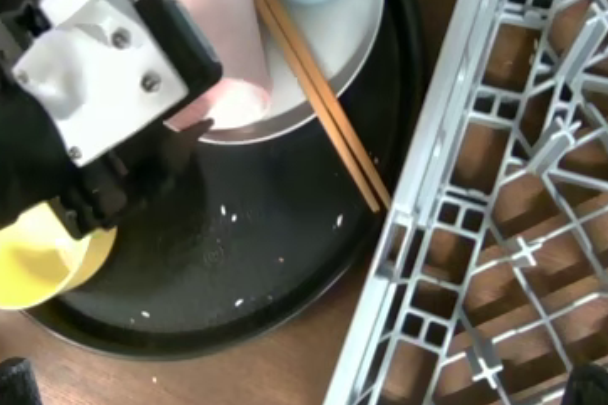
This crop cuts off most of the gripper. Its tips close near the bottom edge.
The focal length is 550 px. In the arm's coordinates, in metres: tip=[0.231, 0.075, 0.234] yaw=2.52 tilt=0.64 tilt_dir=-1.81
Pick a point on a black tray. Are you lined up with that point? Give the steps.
Black tray: at (205, 278)
Where the gripper would land if it went straight down: (386, 320)
Gap right in the picture ≈ -0.129 m
Gap up in the picture ≈ 0.017 m
Picture right, in the arm's axes = (cos(yaw), sin(yaw)) = (cos(2.52), sin(2.52)) = (-0.813, 0.582)
Picture up, in the arm's axes = (-sin(yaw), cos(yaw)) = (-0.582, -0.813)
Move = gap right · picture right + gap up · picture up = -0.129 · (-0.813, 0.582) + 0.017 · (-0.582, -0.813) = (0.095, -0.089) m
Target = tip + move = (0.231, 0.075) + (0.095, -0.089) = (0.326, -0.014) m
Length of the move = √(0.095² + (-0.089)²) = 0.130 m
Lined up (within 0.02 m)? 0.130 ≥ 0.02, so no
